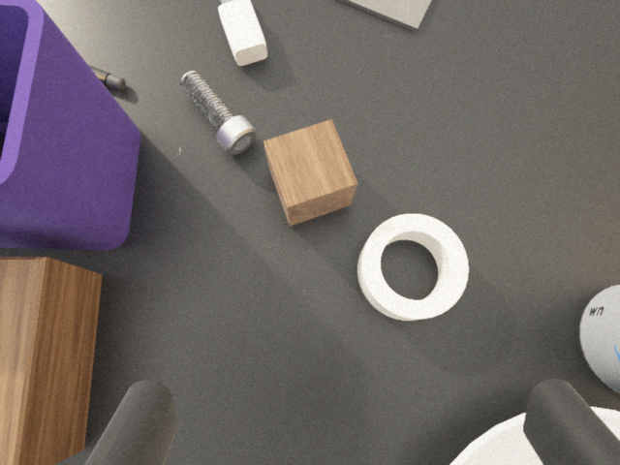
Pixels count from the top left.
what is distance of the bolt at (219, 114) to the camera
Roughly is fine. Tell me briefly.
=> About 223 mm from the camera.
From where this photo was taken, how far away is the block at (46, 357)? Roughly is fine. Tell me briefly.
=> 170 mm, roughly.
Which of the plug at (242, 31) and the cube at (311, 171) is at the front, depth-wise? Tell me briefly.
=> Looks like the cube.
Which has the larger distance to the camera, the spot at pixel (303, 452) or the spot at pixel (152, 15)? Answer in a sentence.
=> The spot at pixel (152, 15) sits farther back.
